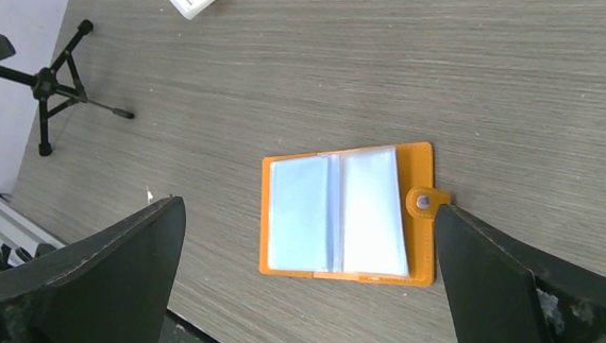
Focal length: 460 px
**Question:** I'm checking: the surface at (272,72) further than 20 centimeters from the camera? (Y/N)
**Answer:** Y

**Question:** What's the depth to the surface at (356,95)? Reply in plain English.
**Answer:** I'd estimate 38.6 centimeters.

**Question:** Looking at this photo, what's the depth of the surface at (362,67)? Reply in plain English.
**Answer:** About 38.7 centimeters.

**Question:** depth from camera for the surface at (237,269)
Reply in plain English.
**Answer:** Looks like 43.0 centimeters.

**Question:** is the surface at (41,237) closer than 84 centimeters to the camera
(Y/N)
**Answer:** Y

**Question:** Which is the more distant of the surface at (287,115) and the surface at (52,340)? Reply in plain English.
**Answer:** Probably the surface at (287,115).

